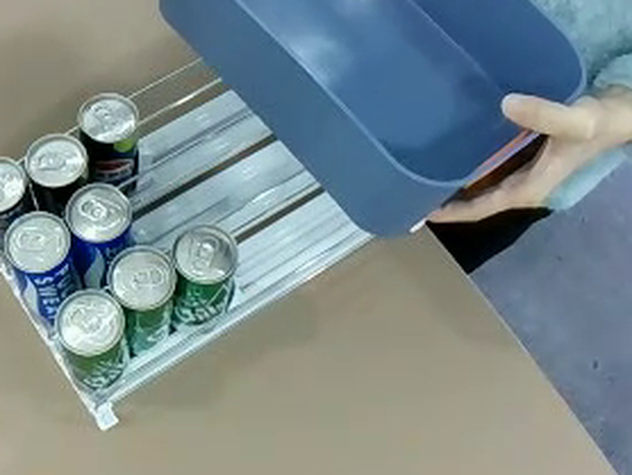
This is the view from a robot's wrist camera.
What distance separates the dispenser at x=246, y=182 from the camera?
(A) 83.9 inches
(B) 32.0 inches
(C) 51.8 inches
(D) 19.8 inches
(B)
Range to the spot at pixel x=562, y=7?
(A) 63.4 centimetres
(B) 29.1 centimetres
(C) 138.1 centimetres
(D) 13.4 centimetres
(A)
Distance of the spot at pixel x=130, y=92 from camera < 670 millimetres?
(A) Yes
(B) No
(B)
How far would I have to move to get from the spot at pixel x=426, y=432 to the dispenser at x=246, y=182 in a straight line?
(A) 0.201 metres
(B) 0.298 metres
(B)
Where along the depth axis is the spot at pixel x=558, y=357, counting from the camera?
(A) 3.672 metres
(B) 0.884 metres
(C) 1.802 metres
(C)
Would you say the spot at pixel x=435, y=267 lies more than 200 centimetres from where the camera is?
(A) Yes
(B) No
(B)
